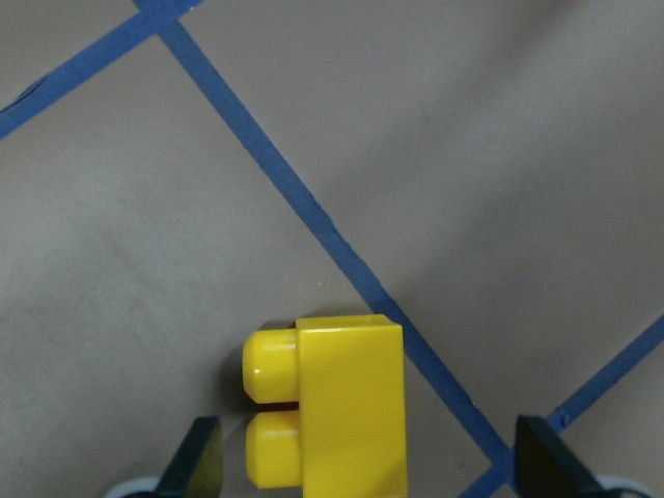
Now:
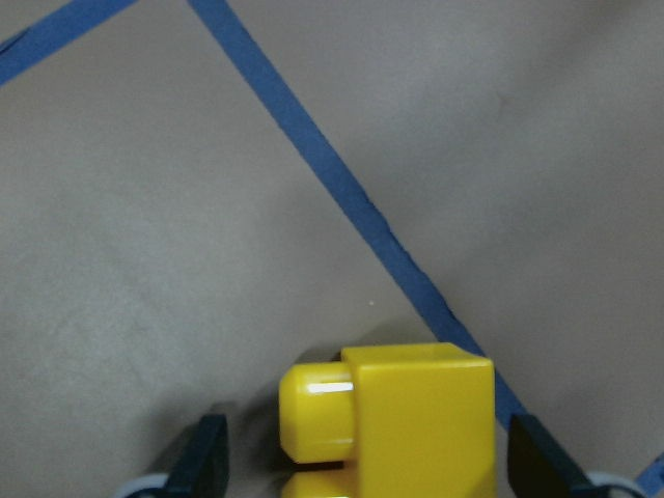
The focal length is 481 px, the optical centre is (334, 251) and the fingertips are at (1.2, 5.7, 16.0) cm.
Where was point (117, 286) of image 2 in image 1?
[120, 273]
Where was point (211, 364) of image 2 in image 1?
[193, 331]
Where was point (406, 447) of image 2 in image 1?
[336, 391]
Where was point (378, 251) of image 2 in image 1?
[325, 244]
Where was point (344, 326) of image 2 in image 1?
[298, 301]
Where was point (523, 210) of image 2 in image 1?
[441, 208]
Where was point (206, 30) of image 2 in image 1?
[185, 71]
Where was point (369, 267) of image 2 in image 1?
[318, 256]
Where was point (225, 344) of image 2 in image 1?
[204, 316]
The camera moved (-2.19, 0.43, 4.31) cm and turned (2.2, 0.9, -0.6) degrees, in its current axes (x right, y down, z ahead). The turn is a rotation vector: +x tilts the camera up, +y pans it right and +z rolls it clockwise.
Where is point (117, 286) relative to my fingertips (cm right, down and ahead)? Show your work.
Match in image 1: (120, 273)
Lens distortion: small
Without the rotation = (120, 273) rotated by (-2.2, -0.9, 0.6) degrees = (110, 289)
Parallax in x = 110 - 117 = -7 px, too small to triangulate
Depth ≈ 14.6 cm
Right of the camera = (x - centre x) * depth / focal length = (117 - 334) * 14.6 / 481 = -6.6 cm
Down from the camera = (y - centre y) * depth / focal length = (286 - 251) * 14.6 / 481 = 1.1 cm
From the fingertips = (right, down, depth) - fingertips = (-6.6, 1.1, 14.6) - (1.2, 5.7, 16.0) = (-7.8, -4.6, -1.4) cm
Is that point where the fingertips would close? no
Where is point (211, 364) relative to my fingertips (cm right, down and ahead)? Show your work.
Match in image 1: (193, 331)
Lens distortion: small
Without the rotation = (193, 331) rotated by (-2.2, -0.9, 0.6) degrees = (183, 349)
Parallax in x = 183 - 211 = -28 px
Pixels from centre = 183 - 334 = -151 px
Depth = (focal length * move right - pixels from centre * move ahead) / parallax = (481 * (-2.19) - (-151) * 4.31) / (-28) = (-1053.39 - (-650.81)) / (-28) = -402.58 / (-28) = 14.4 cm
Right of the camera = (x - centre x) * depth / focal length = (211 - 334) * 14.4 / 481 = -3.7 cm
Down from the camera = (y - centre y) * depth / focal length = (364 - 251) * 14.4 / 481 = 3.4 cm
From the fingertips = (right, down, depth) - fingertips = (-3.7, 3.4, 14.4) - (1.2, 5.7, 16.0) = (-4.9, -2.3, -1.6) cm
Is that point where the fingertips would close? no
